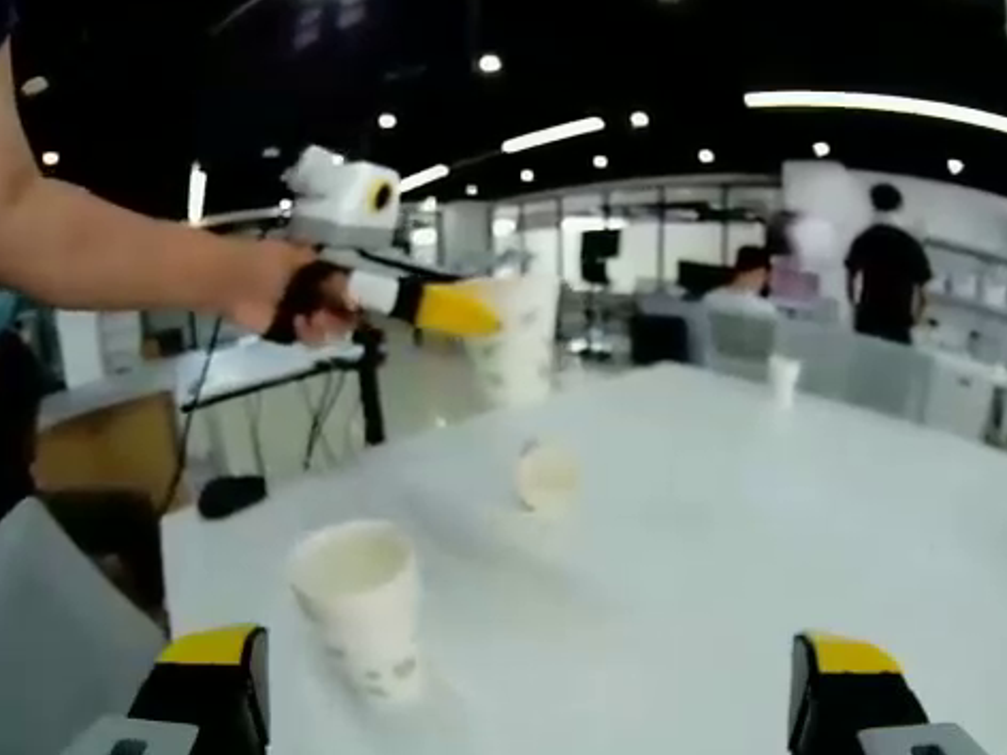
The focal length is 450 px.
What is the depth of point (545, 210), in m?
5.576
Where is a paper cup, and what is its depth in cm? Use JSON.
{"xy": [510, 361], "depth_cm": 27.6}
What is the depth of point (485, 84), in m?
3.118
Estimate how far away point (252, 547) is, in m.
0.400
